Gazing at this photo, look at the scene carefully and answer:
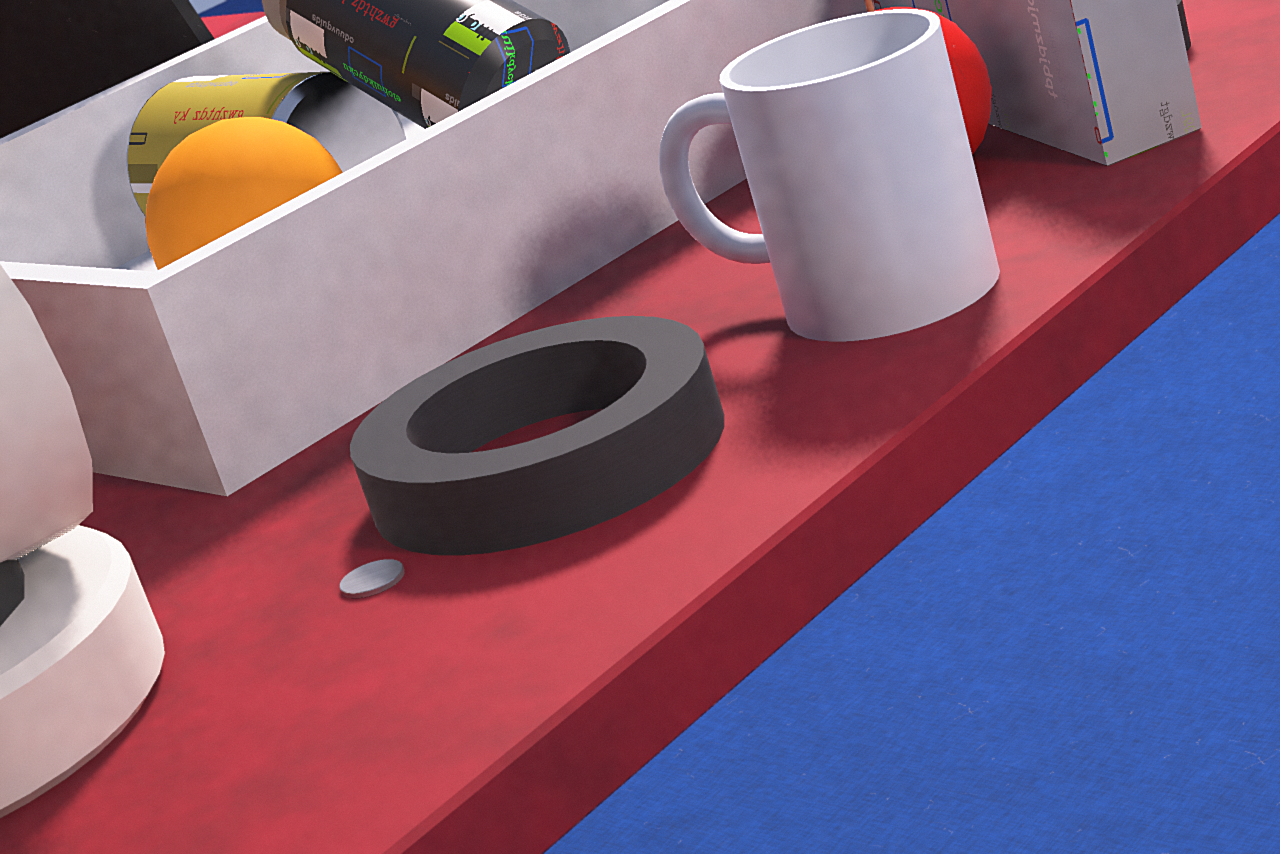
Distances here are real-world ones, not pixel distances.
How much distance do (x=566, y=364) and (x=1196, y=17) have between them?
14.10 inches

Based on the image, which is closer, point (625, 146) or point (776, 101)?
point (776, 101)

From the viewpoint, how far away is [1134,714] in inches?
75.92

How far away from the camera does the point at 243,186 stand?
88.8cm

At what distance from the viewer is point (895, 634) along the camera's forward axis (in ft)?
7.085

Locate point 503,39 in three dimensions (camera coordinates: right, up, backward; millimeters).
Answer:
(-51, 146, -904)

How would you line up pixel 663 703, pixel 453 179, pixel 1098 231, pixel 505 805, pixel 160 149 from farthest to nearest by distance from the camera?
pixel 160 149, pixel 453 179, pixel 1098 231, pixel 663 703, pixel 505 805

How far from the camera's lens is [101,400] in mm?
817

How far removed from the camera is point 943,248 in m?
0.746

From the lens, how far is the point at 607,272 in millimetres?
888

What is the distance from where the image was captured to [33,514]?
640 millimetres

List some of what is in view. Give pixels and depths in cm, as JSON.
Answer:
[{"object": "mug", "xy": [847, 176], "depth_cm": 73.2}]

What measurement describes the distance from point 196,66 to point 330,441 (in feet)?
1.166

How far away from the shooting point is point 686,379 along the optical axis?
0.699m

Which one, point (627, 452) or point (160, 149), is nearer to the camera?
point (627, 452)

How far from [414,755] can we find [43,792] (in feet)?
0.356

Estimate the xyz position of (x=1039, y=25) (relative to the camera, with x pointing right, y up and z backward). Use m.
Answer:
(0.141, 0.141, -0.845)

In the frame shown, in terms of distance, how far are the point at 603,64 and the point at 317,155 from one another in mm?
116
